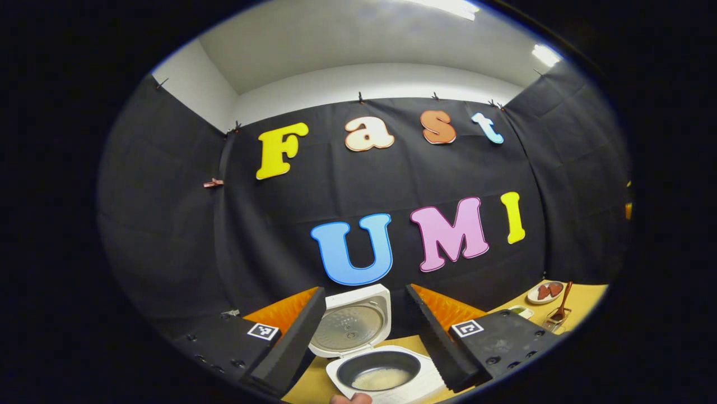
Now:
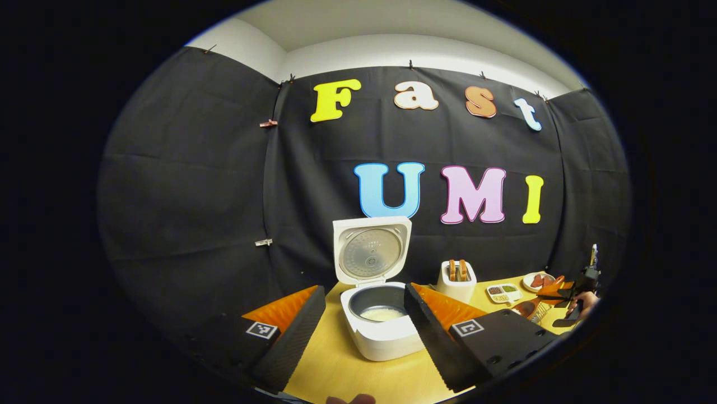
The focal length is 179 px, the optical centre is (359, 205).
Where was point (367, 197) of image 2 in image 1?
[331, 262]
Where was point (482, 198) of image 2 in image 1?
[461, 234]
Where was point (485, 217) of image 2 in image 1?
[468, 253]
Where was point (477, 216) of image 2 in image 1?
[460, 254]
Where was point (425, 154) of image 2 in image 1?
[388, 199]
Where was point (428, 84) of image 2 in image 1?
[381, 117]
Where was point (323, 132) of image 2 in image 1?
[271, 191]
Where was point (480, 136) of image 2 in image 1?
[444, 166]
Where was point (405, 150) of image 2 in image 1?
[365, 199]
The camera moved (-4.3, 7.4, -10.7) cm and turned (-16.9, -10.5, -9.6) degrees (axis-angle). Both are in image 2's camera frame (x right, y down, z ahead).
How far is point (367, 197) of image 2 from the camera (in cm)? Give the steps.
Same point in image 1: (331, 262)
Lens distortion: too large to triangulate
Depth ≈ 86.1 cm
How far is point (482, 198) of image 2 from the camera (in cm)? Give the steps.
Same point in image 1: (461, 234)
Lens distortion: too large to triangulate
Depth ≈ 73.7 cm
